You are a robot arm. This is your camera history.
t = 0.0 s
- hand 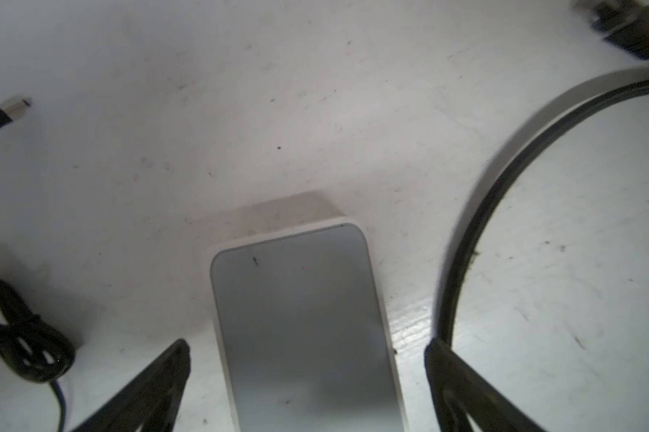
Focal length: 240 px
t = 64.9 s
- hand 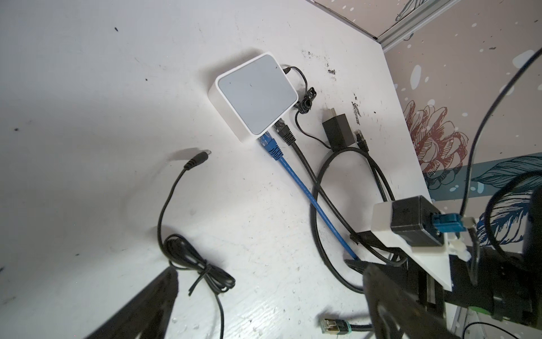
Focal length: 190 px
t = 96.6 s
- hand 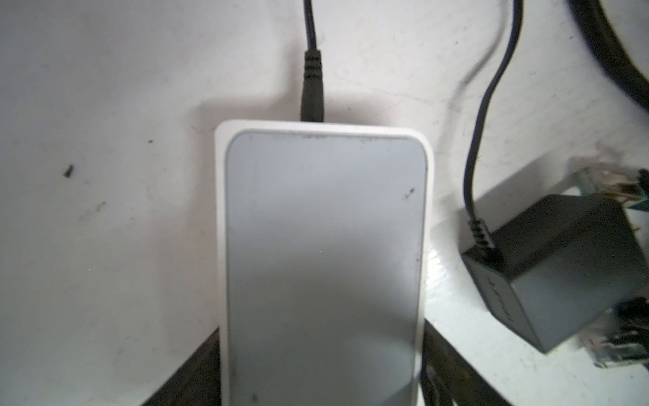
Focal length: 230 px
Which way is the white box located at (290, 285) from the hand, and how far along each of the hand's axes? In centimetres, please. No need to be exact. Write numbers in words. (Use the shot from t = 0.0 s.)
Left: one centimetre, up: two centimetres, forward: one centimetre.

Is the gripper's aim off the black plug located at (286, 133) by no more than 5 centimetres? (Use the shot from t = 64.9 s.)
Yep.

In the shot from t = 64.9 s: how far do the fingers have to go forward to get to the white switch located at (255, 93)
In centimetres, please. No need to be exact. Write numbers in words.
Sixteen centimetres.

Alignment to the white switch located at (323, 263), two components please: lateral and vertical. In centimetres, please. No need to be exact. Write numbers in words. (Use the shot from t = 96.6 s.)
Right: zero centimetres, up: four centimetres.

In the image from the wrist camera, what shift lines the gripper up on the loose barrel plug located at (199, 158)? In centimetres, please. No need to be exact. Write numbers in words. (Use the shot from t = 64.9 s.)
Left: six centimetres, up: two centimetres.

